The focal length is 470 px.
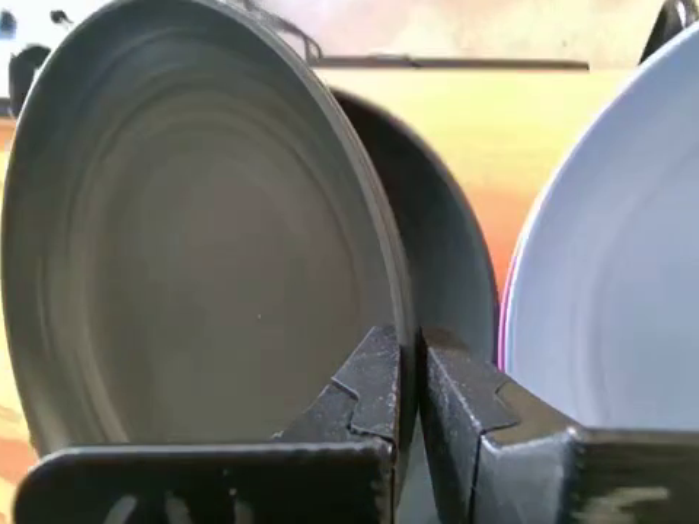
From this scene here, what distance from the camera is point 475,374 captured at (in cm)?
7.6

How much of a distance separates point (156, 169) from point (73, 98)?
1.51 inches

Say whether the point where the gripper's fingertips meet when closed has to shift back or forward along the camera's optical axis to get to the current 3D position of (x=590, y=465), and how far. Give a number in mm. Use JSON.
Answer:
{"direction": "back", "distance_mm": 71}

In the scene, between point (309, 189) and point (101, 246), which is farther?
point (101, 246)

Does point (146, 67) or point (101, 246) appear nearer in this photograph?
point (146, 67)

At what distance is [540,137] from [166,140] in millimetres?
138

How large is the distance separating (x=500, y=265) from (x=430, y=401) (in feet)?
0.371

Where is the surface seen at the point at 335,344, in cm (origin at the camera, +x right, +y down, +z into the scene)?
(-0.4, 2.3, 13.4)

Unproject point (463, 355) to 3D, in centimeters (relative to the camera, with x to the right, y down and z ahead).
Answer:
(2.1, 1.7, 8.4)

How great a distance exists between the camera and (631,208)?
0.137m

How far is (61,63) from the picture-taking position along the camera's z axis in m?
0.158

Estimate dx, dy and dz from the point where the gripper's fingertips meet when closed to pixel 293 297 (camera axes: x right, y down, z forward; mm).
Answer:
(-30, -8, 32)

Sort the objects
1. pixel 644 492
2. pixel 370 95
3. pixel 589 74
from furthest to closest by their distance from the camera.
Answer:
pixel 370 95 → pixel 589 74 → pixel 644 492

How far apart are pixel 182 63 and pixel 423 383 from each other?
0.119m

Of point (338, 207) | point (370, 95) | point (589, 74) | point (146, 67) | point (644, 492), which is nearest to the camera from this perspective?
point (644, 492)

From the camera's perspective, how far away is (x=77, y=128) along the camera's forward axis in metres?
0.172

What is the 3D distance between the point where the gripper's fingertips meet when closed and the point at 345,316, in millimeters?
28

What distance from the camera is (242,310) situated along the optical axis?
15.2 centimetres

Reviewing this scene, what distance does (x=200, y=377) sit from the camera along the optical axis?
162 millimetres

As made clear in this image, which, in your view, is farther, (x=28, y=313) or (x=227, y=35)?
(x=28, y=313)

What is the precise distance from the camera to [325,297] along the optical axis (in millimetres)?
135

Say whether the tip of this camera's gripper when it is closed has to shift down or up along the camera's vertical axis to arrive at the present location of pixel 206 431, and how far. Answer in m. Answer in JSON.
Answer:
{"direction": "down", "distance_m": 0.039}

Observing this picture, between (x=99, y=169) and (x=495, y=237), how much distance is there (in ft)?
0.499

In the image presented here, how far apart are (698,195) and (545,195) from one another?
0.050 m

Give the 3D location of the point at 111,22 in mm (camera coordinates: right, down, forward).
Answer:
(-73, -73, 146)

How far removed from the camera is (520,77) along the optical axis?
18.8cm

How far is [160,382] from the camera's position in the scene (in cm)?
17.1
